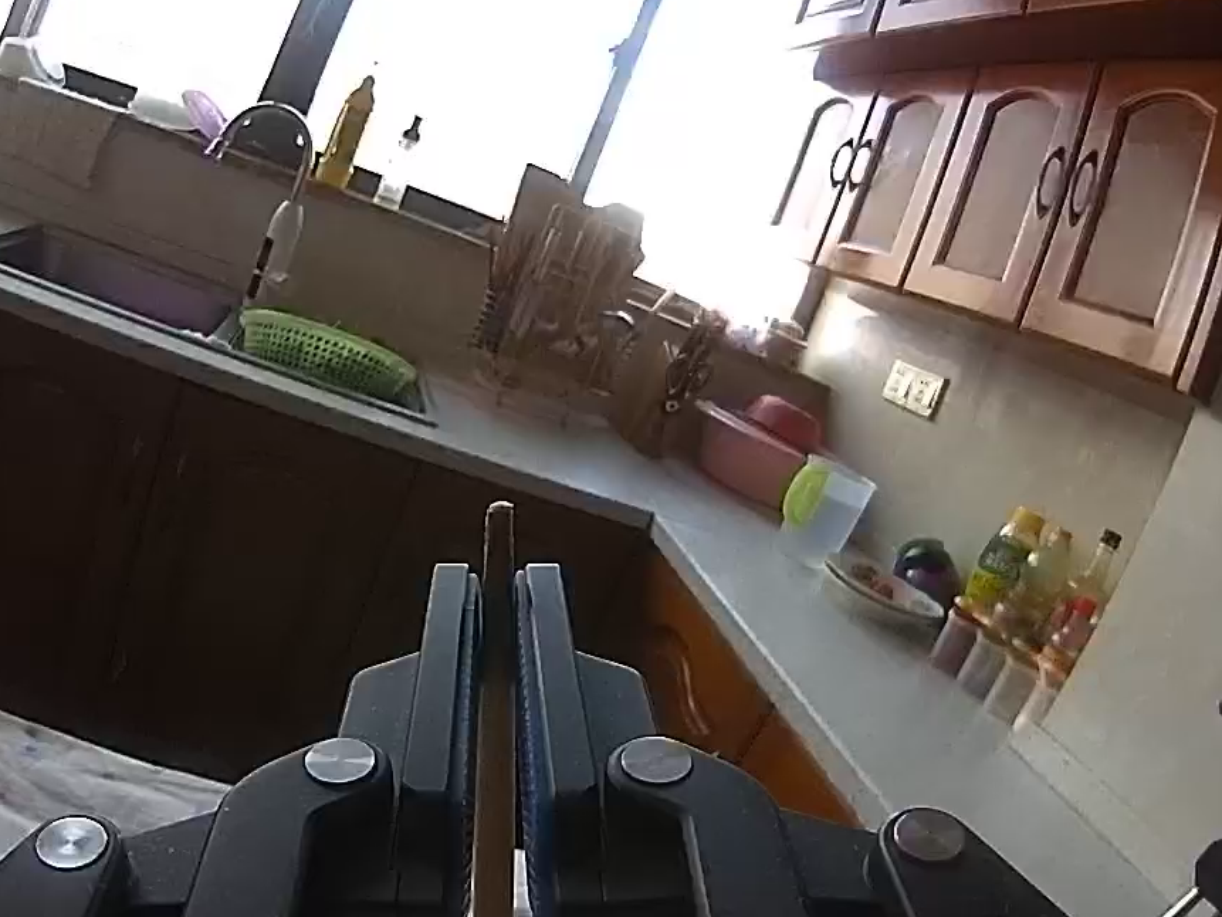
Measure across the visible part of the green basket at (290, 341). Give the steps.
Real size ≈ 28.4 cm
Edges: (240, 322), (412, 385)
Size in pixels = √((412 - 240)² + (385 - 322)²) = 183 px
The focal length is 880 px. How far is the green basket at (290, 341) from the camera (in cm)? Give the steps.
Distance = focal length × real size / size in pixels = 880 × 28.4 / 183 = 136.6 cm
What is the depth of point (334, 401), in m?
1.22
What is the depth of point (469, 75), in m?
1.82
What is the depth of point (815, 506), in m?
1.29
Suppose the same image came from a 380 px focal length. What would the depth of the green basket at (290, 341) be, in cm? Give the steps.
Distance = focal length × real size / size in pixels = 380 × 28.4 / 183 = 59.0 cm
